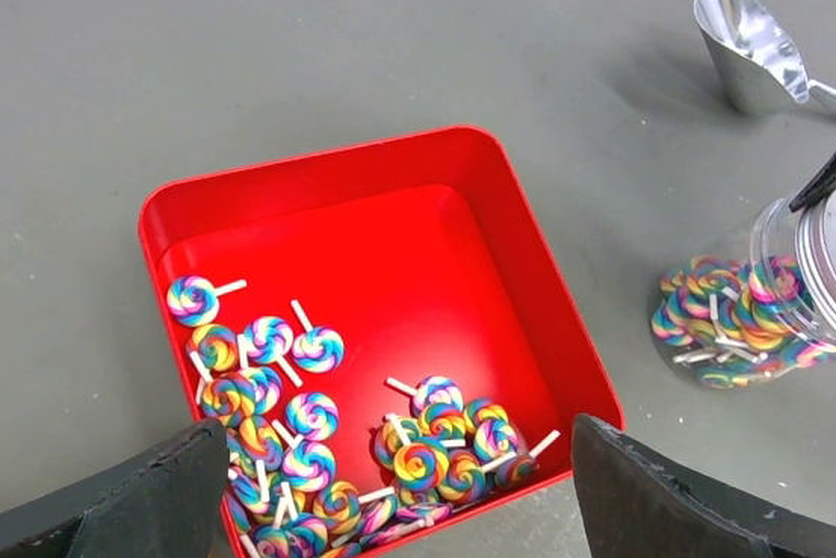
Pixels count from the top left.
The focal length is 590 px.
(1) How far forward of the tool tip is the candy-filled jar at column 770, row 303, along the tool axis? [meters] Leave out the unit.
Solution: 0.119
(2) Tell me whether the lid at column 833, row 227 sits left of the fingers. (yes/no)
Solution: No
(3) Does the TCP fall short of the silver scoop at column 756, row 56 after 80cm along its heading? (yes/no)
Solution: No
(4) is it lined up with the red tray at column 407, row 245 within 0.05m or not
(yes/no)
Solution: No
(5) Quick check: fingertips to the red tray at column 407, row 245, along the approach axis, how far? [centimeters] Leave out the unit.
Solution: 18.6
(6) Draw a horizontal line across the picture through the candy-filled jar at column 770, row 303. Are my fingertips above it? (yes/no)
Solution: No
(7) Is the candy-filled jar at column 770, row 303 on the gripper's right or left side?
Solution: right
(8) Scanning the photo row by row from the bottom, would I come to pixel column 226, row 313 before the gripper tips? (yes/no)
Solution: No
